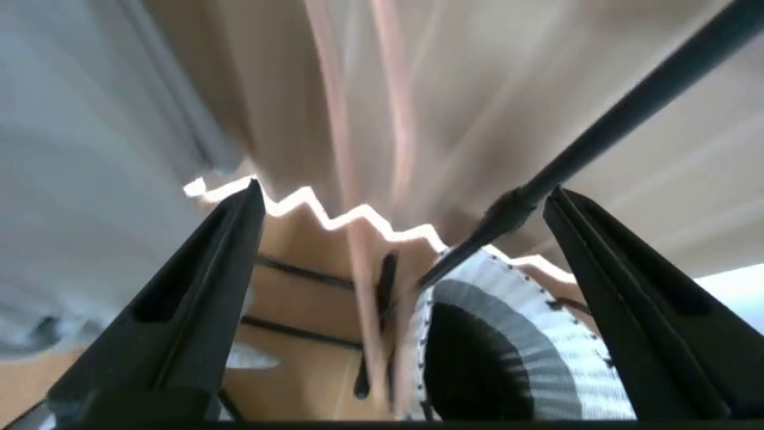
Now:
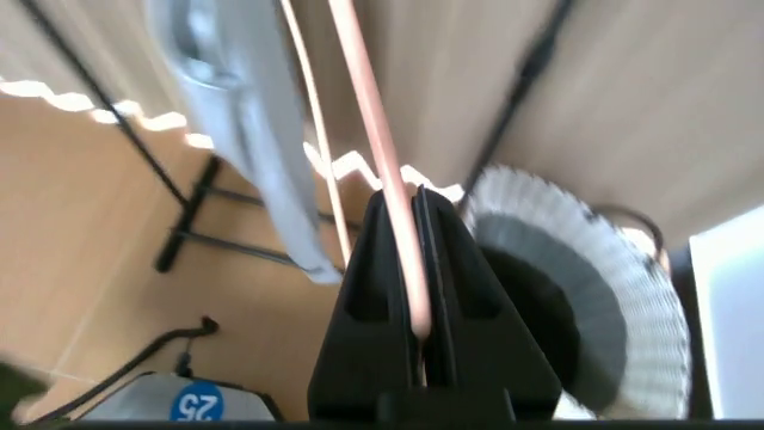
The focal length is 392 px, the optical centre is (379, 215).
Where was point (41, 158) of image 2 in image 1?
out of view
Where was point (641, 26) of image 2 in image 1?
hidden
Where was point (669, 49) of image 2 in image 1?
[644, 132]
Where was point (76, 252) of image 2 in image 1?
out of view
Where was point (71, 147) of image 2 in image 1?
out of view
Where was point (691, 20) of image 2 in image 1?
[671, 112]
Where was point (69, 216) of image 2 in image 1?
out of view
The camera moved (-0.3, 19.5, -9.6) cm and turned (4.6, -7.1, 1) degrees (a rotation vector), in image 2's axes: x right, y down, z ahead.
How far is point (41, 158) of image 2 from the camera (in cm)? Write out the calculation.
In image 1: out of view, so can't triangulate
Estimated depth ~ 113.0 cm
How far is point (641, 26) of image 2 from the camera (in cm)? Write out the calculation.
In image 1: hidden, so can't triangulate
Estimated depth ~ 63.9 cm
